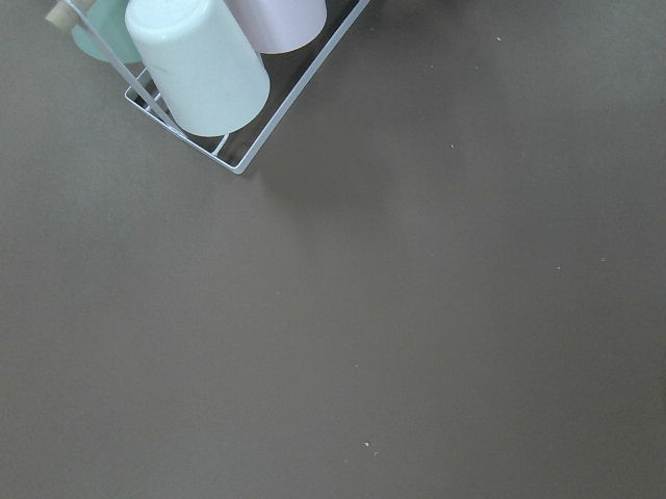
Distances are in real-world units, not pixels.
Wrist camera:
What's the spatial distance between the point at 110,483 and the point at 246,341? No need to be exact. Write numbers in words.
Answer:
sixteen centimetres
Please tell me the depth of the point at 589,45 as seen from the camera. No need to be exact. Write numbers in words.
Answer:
forty-three centimetres
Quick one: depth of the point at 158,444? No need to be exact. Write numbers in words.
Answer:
thirty-nine centimetres
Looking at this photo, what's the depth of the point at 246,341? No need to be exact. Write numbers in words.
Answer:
forty centimetres
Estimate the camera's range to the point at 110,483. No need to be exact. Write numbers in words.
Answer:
thirty-nine centimetres
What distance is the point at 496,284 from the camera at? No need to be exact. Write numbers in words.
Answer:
thirty-nine centimetres
